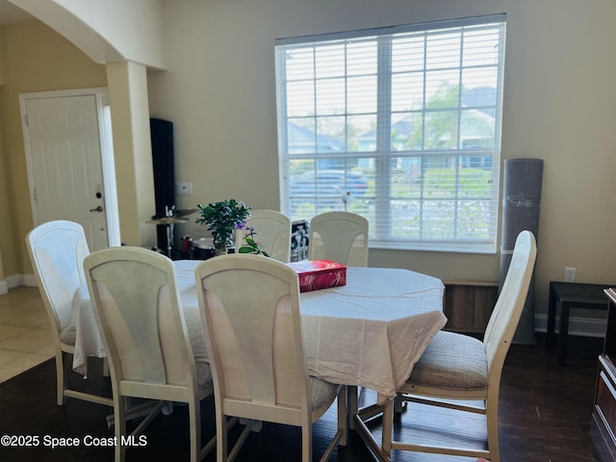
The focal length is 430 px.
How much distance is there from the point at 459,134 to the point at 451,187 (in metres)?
0.42

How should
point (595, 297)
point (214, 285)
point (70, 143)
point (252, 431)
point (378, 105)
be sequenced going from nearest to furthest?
point (214, 285)
point (252, 431)
point (595, 297)
point (378, 105)
point (70, 143)

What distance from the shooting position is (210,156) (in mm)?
4035

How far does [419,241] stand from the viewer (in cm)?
362

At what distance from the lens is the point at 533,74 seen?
3.13 m

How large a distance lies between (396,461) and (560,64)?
286cm

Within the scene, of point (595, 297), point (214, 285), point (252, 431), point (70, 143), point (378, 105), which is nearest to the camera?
point (214, 285)

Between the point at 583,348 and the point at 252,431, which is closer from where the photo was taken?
the point at 252,431

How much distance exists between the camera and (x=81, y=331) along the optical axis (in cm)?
212

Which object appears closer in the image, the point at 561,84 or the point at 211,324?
the point at 211,324

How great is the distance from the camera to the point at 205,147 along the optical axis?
4.04 meters

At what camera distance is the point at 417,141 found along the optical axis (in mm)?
3498

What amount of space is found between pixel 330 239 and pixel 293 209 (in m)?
1.15

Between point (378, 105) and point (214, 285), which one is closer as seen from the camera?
point (214, 285)

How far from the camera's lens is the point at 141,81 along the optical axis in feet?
12.5

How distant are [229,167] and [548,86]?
8.72 feet

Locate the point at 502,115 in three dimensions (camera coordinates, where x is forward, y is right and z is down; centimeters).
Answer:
(323, 146, -86)

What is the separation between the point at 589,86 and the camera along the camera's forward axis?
3.04m

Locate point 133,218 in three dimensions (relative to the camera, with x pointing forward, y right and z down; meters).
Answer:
(3.83, -1.55, -0.12)

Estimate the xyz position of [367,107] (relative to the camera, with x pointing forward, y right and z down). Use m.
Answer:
(3.58, 0.49, -1.03)

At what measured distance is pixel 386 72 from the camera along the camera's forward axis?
3.49 meters

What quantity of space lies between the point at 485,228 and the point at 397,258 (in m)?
0.73

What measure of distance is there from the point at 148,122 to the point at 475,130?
2811mm
